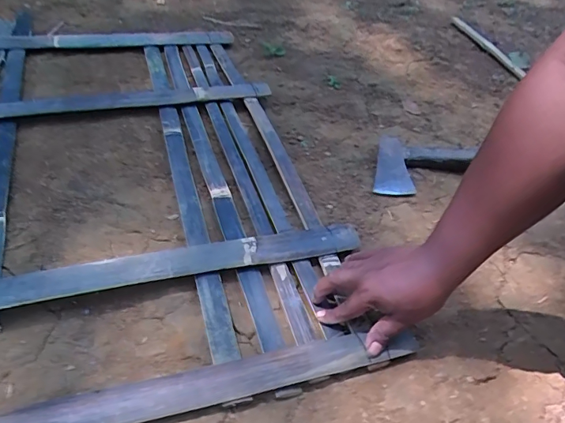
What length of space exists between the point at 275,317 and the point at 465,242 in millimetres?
240

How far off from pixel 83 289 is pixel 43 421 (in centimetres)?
14.8

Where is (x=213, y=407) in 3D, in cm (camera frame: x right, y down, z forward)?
(-7.0, 19.9, 45.9)

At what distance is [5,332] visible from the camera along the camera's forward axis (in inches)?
20.02

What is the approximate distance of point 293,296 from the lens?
566 mm

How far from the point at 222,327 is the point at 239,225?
18.2 cm

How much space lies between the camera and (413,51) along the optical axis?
3.550ft

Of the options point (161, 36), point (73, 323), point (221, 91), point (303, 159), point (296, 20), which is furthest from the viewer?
point (296, 20)

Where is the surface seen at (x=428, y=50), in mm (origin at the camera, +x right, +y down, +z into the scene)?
(353, -388, 1089)

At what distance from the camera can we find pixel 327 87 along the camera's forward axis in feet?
3.237

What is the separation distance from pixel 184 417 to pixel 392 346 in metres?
0.239

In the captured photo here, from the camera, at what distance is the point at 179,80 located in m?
0.912

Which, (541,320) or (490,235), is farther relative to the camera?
(541,320)

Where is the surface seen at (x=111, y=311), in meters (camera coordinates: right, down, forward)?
(-0.208, 0.121, 0.548)

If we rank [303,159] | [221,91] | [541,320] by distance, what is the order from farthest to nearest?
1. [221,91]
2. [303,159]
3. [541,320]

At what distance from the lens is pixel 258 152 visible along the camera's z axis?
788 millimetres

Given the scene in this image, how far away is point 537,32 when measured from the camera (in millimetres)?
1252

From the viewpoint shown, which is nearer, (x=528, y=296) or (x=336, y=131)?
(x=528, y=296)

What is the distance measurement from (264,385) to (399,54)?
875 mm

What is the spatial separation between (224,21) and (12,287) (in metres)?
0.898

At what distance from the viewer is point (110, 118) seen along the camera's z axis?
80.5 cm

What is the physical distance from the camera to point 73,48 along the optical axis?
3.117 feet

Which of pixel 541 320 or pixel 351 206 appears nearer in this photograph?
pixel 541 320
